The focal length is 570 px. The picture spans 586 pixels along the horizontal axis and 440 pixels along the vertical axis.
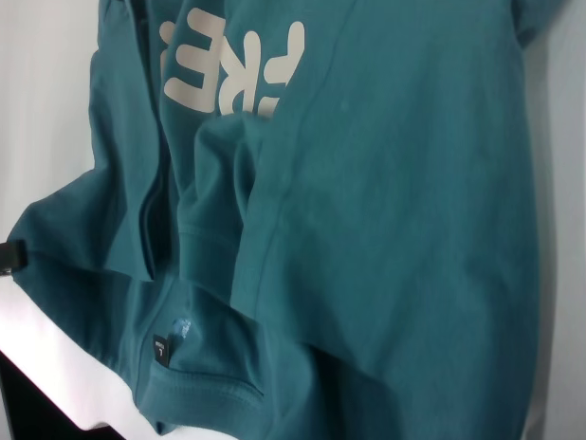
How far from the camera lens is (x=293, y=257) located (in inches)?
9.94

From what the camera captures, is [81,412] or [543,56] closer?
[543,56]

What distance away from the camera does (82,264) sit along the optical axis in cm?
43.0

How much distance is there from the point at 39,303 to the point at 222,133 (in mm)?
217

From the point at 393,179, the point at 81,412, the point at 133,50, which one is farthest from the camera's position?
the point at 81,412

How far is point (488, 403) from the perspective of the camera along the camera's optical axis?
7.66 inches

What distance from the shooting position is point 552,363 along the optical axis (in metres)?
0.190

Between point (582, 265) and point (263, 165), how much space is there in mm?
144

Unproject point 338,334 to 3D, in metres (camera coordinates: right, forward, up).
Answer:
(0.019, 0.240, -0.048)

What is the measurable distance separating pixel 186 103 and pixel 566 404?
0.819 feet

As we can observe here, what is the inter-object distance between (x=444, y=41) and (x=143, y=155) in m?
0.226

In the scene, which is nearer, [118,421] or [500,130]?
[500,130]

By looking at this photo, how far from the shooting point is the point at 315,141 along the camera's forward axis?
251mm

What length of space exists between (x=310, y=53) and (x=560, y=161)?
123 mm

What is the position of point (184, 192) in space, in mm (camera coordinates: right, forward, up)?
(-62, 328, 15)

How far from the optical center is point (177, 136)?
1.104 feet

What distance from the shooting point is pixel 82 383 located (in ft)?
1.603

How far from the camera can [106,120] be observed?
437 millimetres

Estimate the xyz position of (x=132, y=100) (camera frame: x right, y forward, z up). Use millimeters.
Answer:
(-108, 391, 80)

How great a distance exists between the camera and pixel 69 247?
1.399ft

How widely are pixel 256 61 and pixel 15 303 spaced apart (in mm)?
492

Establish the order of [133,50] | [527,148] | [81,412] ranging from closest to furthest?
[527,148], [133,50], [81,412]

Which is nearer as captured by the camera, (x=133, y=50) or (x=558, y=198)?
(x=558, y=198)
